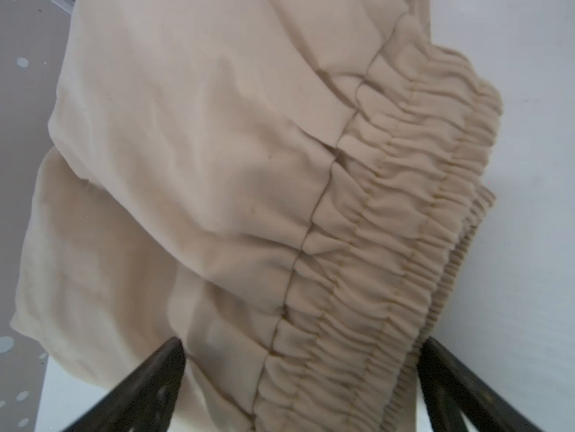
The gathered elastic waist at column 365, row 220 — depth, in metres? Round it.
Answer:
Its depth is about 0.08 m.
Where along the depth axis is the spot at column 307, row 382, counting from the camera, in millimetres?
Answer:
It's about 81 mm away.
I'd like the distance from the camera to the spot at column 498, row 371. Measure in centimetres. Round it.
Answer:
9 cm, roughly.
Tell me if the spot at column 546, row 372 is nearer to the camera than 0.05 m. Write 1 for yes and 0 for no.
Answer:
0
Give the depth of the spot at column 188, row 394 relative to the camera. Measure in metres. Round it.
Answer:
That's 0.10 m.
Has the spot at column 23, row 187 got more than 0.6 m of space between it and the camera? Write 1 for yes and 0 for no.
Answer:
0
